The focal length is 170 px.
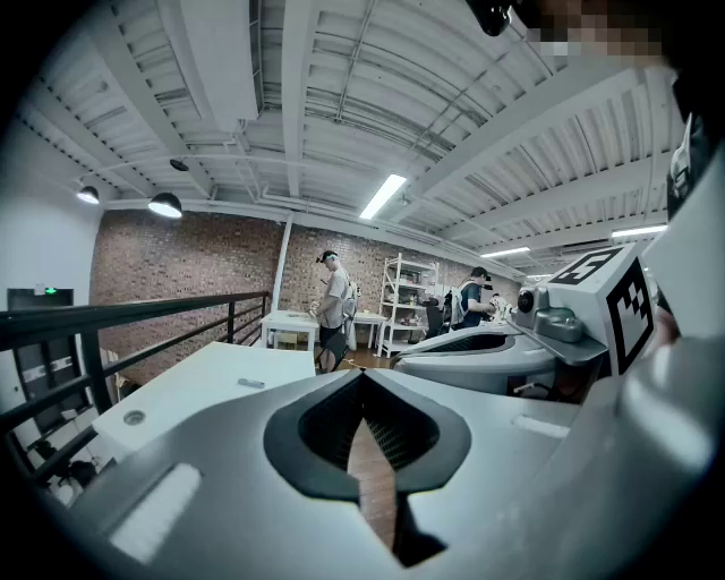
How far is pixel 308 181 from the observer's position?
8.499 ft

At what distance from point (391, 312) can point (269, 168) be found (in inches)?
138.59

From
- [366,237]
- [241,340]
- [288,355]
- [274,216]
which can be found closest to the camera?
[288,355]

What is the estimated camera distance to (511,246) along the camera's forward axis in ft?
11.61

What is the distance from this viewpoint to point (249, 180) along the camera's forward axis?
7.700ft

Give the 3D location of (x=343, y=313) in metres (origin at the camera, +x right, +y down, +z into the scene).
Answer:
(-0.193, 0.277, 1.819)

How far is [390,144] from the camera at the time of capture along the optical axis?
1.68m

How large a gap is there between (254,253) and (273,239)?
445mm

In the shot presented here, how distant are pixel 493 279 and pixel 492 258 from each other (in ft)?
2.11

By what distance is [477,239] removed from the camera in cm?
397.2

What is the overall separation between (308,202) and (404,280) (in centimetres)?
218.9

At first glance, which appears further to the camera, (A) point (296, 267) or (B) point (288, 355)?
(A) point (296, 267)

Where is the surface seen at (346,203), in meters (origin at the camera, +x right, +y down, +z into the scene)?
(-0.315, -1.696, 3.234)

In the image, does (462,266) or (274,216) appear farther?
(462,266)

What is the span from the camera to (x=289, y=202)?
2685mm

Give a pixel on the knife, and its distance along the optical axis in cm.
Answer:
[249, 383], 51.5 cm

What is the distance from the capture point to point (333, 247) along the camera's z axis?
3339 mm

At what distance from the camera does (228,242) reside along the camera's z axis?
8.891 ft
